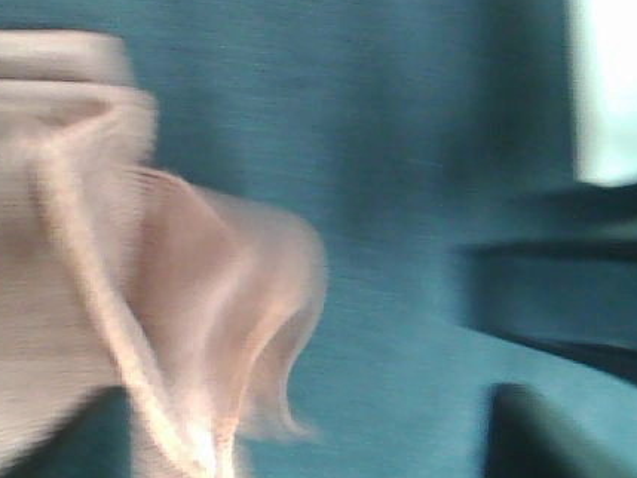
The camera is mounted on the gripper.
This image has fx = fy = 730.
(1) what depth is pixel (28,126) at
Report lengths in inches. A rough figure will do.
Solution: about 7 inches
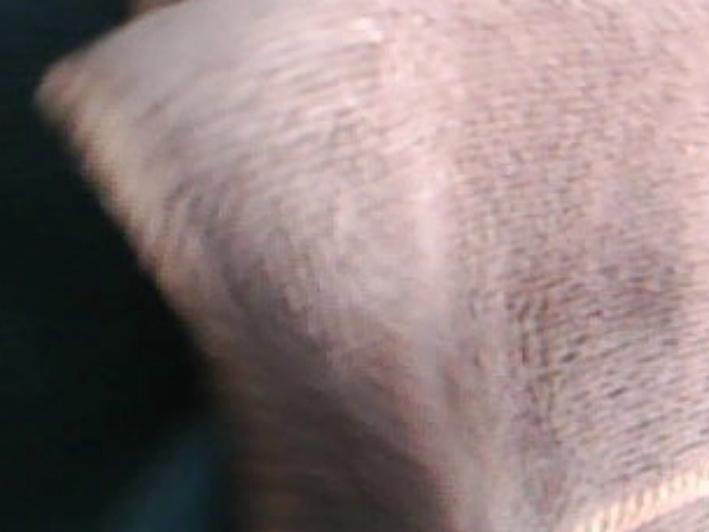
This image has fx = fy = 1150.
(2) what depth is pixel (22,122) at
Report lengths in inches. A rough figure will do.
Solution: about 5 inches
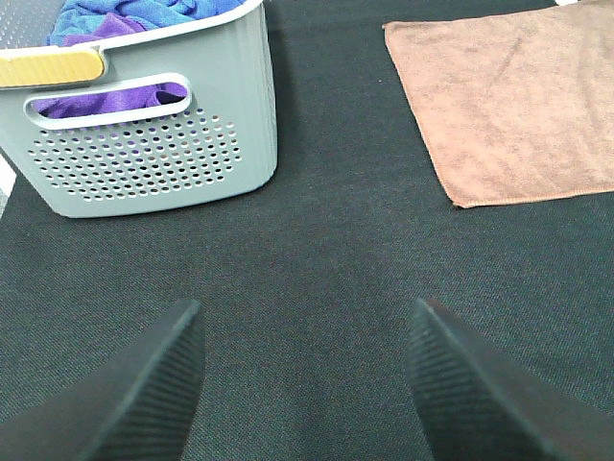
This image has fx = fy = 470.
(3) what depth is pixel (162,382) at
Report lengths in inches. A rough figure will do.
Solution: about 4 inches
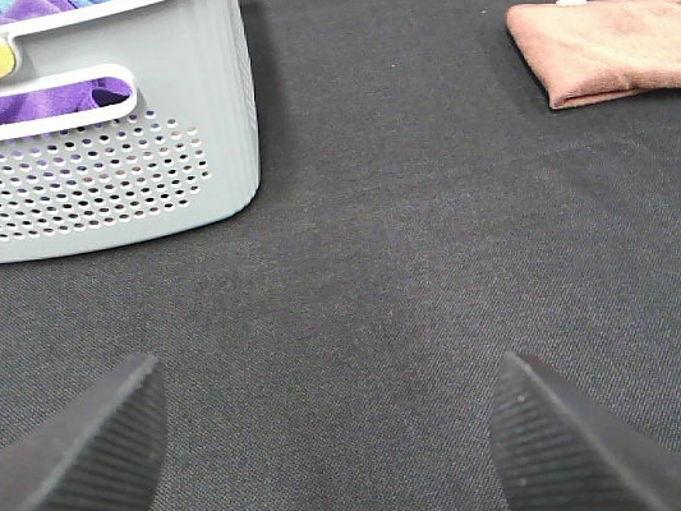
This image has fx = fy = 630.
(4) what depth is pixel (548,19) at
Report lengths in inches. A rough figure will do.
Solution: about 23 inches
